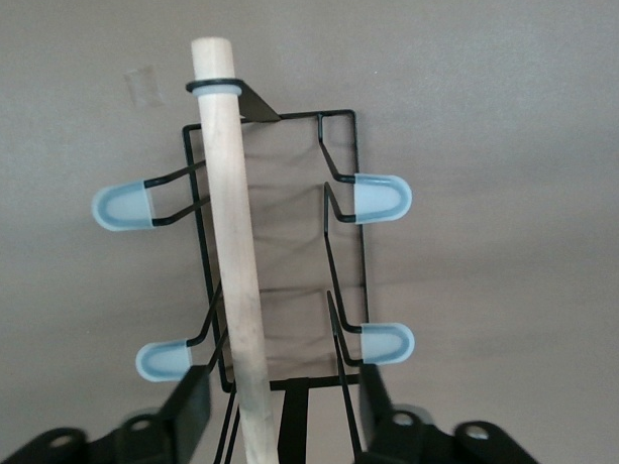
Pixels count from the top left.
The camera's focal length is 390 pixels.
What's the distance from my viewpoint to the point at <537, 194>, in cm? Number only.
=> 30.9
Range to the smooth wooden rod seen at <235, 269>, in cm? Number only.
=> 14.1
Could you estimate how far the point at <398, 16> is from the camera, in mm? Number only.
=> 284
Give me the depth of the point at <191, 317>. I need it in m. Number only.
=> 0.334
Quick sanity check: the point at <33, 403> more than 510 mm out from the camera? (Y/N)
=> N
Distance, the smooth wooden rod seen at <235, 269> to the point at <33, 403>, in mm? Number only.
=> 342
